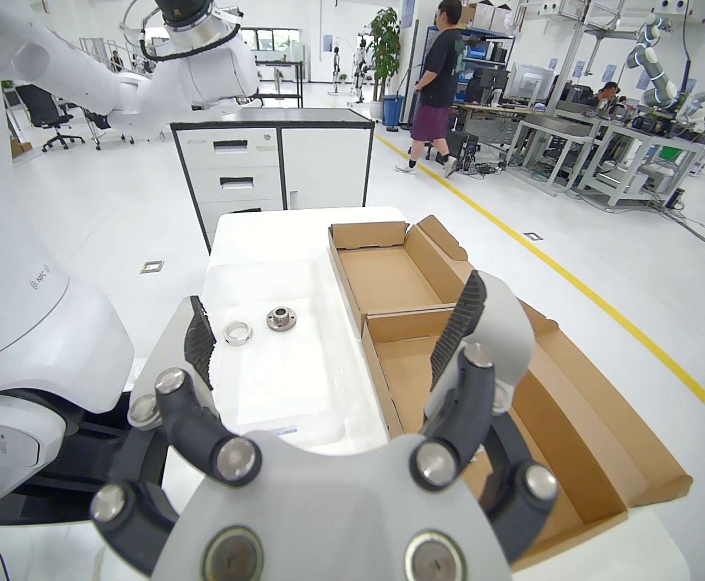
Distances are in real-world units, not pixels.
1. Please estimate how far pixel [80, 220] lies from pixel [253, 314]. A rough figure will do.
2483 mm.
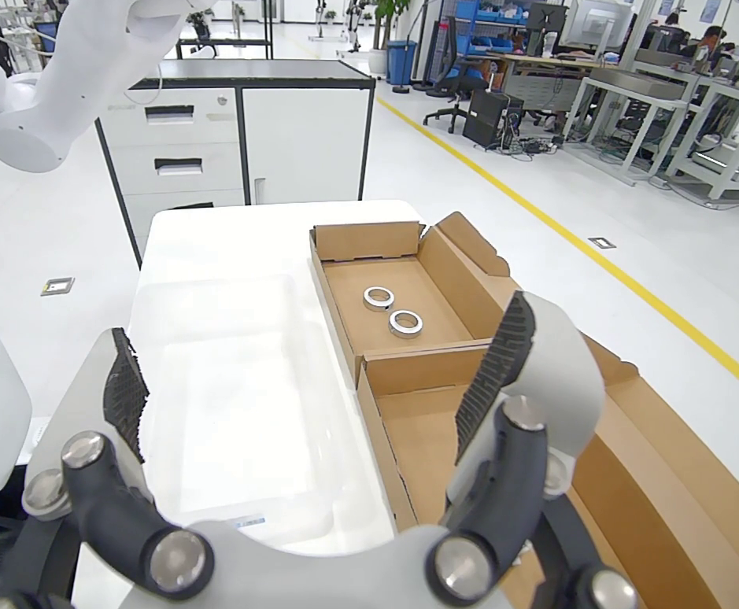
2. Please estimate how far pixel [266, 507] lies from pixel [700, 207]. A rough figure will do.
3962 mm.
